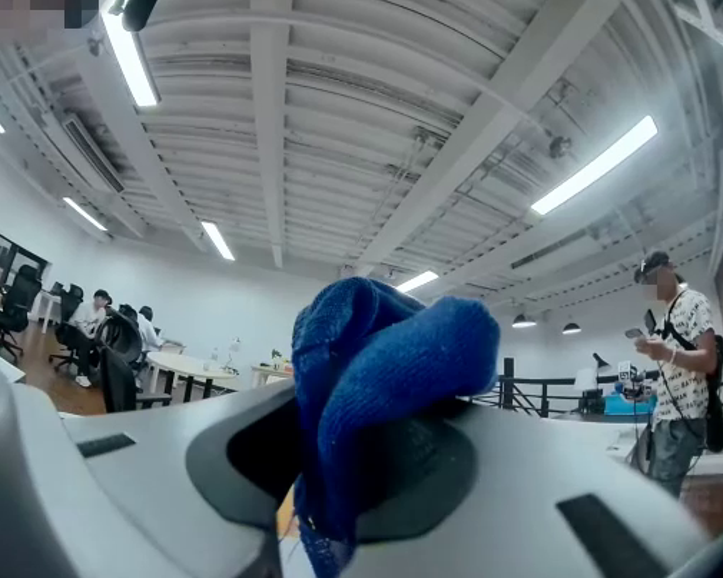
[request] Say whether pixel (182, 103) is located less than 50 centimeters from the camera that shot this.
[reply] No
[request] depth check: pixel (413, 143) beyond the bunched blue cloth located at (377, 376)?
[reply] Yes
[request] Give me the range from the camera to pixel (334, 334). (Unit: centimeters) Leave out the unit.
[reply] 8.9
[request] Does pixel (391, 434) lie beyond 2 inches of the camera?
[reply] Yes
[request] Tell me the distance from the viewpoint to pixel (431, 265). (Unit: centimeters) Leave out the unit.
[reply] 373.3
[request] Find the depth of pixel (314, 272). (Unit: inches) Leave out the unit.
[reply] 156.2
